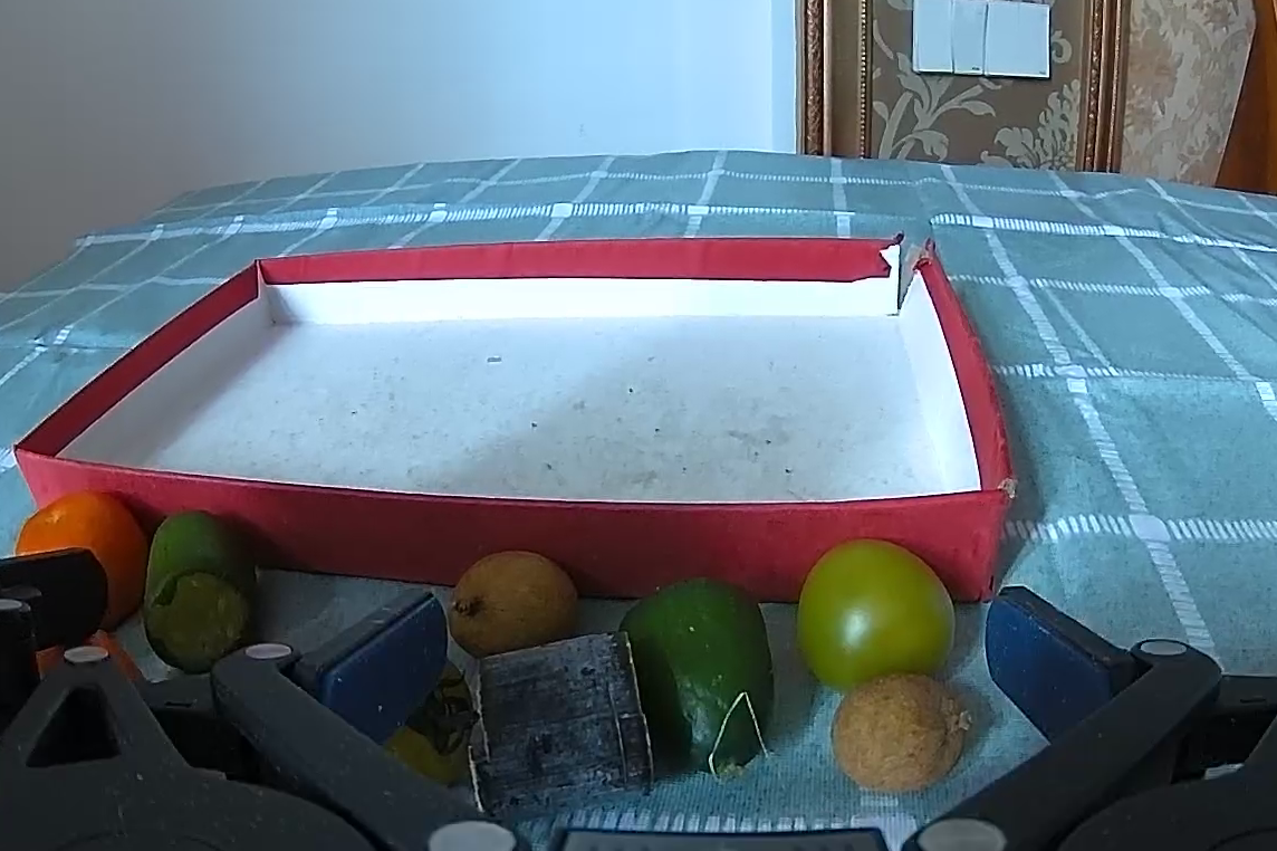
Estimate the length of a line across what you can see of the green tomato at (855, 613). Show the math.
True span ≈ 3.3 cm
Edges: (797, 626), (948, 595)
Span in the image = √((948 − 797)² + (626 − 595)²) = 154 px
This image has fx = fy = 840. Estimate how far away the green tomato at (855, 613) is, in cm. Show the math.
Depth = focal length × true span ÷ span in the image = 840 × 3.3 ÷ 154 = 18.0 cm
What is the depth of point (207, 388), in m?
0.312
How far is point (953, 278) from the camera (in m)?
0.407
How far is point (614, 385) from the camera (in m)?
0.308
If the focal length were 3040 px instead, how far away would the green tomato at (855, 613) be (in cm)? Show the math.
Depth = focal length × true span ÷ span in the image = 3040 × 3.3 ÷ 154 = 65.1 cm
